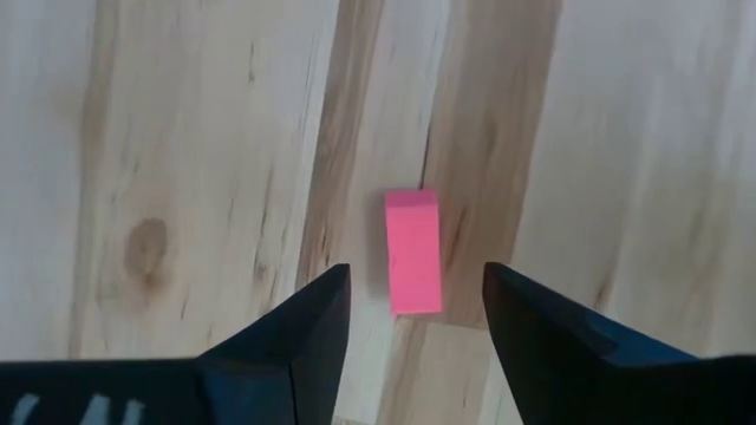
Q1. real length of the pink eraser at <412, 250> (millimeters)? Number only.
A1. 50

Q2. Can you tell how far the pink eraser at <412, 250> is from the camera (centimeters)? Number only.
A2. 15.4

